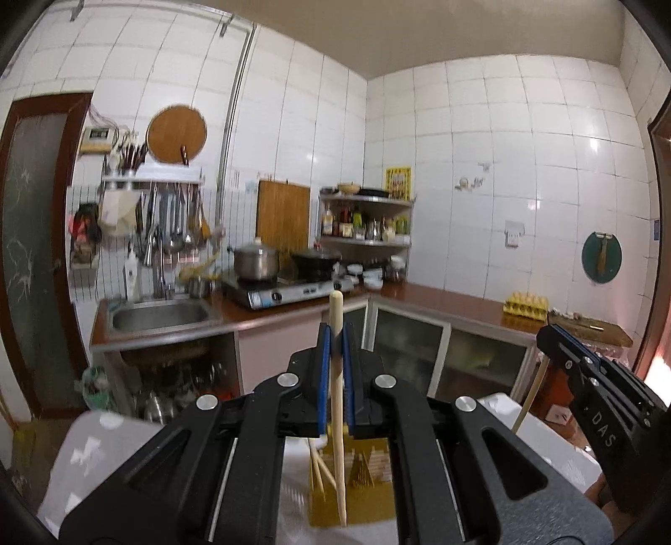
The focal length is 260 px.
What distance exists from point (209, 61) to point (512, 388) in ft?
8.589

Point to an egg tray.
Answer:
[526,305]

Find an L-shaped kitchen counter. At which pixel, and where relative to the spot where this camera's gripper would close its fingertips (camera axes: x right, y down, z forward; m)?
(440, 299), offset (0.689, 0.174, 1.462)

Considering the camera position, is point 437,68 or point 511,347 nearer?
point 511,347

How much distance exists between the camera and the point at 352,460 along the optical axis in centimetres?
29.4

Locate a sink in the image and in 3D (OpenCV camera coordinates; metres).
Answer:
[161, 315], at (-0.775, 0.211, 0.952)

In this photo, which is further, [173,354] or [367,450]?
[173,354]

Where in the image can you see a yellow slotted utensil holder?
(364, 490)

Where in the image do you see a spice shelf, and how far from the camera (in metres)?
(364, 223), 2.076 metres

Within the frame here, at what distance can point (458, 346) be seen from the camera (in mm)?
1273

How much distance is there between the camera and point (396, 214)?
2.058 metres

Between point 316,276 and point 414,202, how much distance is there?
105.1 centimetres

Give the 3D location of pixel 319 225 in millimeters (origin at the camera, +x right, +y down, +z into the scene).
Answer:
(-124, -332, 2024)

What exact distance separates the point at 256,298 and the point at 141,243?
703 millimetres

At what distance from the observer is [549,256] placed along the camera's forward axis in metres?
1.288

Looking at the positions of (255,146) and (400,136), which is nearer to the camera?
(255,146)

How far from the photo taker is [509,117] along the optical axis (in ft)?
4.397

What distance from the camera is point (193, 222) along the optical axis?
1.267 m

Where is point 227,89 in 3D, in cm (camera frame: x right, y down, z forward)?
(-68.6, -113.0, 125.6)

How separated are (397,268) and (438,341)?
785 mm

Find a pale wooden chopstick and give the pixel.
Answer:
[338,415]

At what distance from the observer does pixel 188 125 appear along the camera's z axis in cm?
114.0

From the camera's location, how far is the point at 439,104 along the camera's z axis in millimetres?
1716
